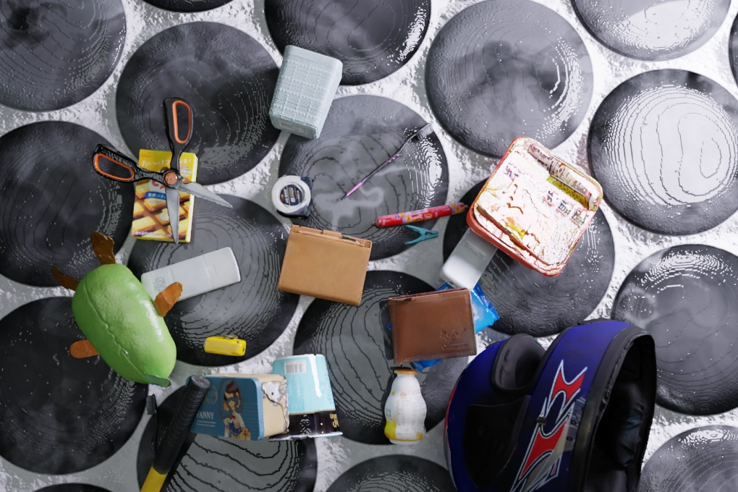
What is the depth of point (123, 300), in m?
0.948
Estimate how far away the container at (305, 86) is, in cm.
102.7
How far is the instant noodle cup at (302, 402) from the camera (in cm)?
98.5
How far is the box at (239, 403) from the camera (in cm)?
95.8
